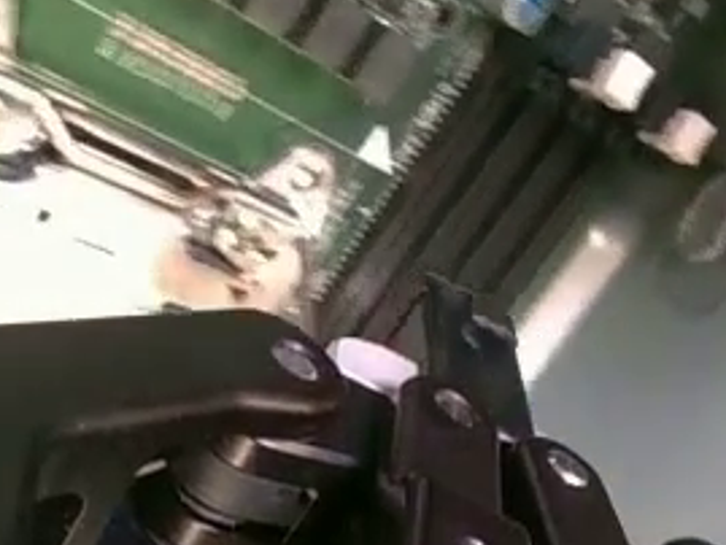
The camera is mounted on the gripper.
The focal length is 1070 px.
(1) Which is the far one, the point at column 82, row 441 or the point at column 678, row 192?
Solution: the point at column 678, row 192
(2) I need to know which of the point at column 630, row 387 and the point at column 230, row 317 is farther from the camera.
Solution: the point at column 630, row 387
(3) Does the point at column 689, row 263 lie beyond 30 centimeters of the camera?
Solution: nope
